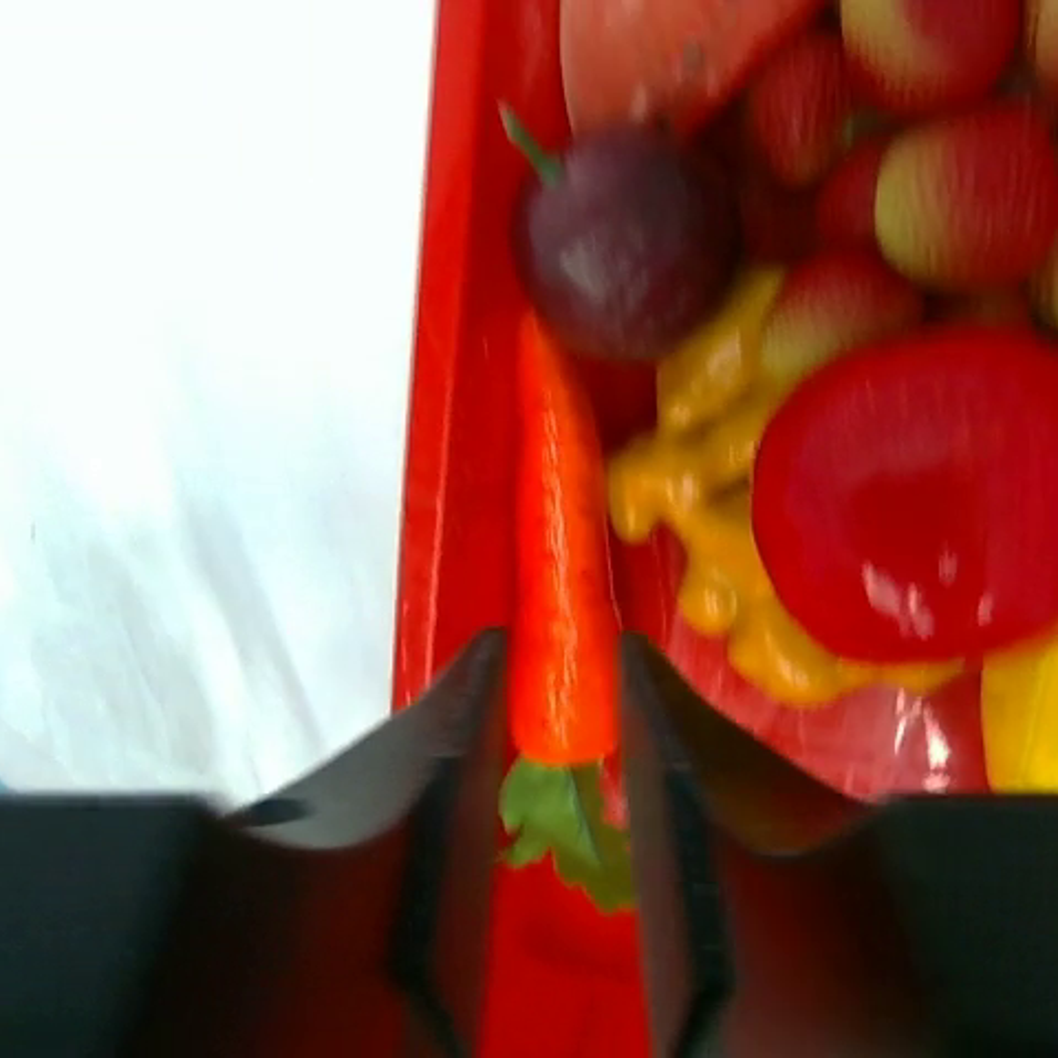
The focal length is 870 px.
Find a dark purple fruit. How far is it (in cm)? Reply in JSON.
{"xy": [627, 236], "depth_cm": 19.8}
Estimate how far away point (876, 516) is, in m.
0.177
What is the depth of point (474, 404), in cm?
22.8
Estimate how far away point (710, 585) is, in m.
0.264
